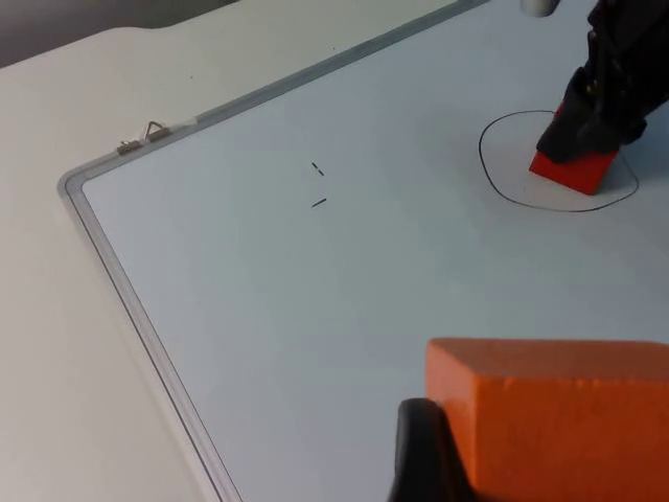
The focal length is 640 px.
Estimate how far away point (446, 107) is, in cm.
54.1
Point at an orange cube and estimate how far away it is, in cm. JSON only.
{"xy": [554, 419], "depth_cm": 9.2}
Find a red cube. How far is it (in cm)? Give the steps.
Location: (574, 168)
Edges: (535, 174), (605, 173)
Apparent span = sqrt((605 - 535)^2 + (174 - 173)^2) = 70 px
Real span: about 5.0 cm
Distance = focal length * real span / apparent span = 640 * 5.0 / 70 = 45.7 cm
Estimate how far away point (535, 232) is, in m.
0.466
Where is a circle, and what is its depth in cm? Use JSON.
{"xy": [491, 168], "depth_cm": 50.1}
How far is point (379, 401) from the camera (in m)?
0.401
